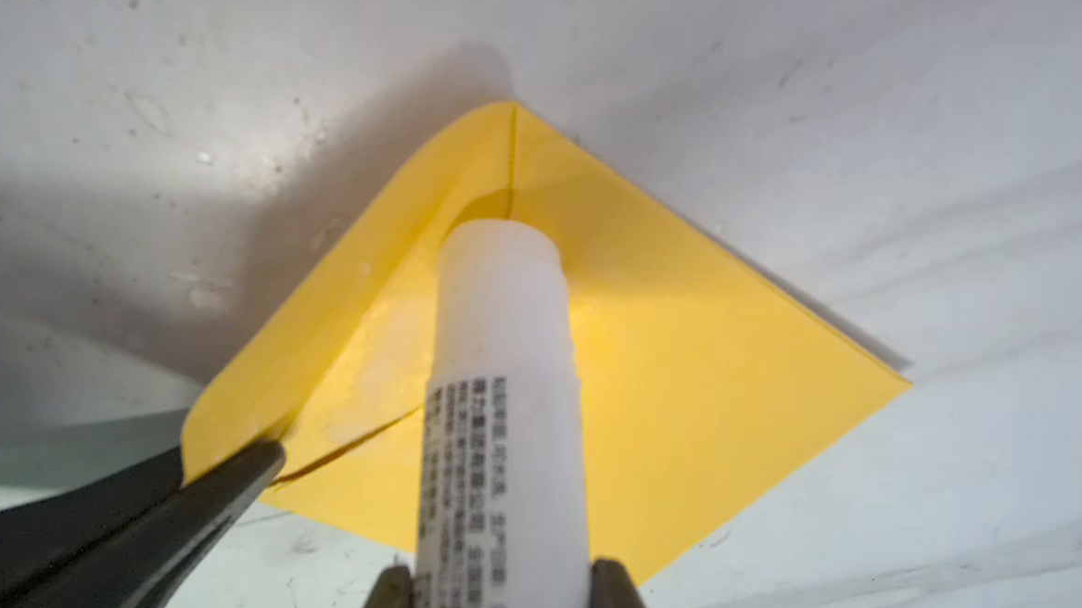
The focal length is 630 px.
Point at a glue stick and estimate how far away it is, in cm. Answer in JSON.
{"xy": [504, 392], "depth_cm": 9.0}
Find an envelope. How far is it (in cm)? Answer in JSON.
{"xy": [694, 373], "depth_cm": 13.7}
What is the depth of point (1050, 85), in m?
0.106
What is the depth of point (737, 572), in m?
0.187
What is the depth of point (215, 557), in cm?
16.6
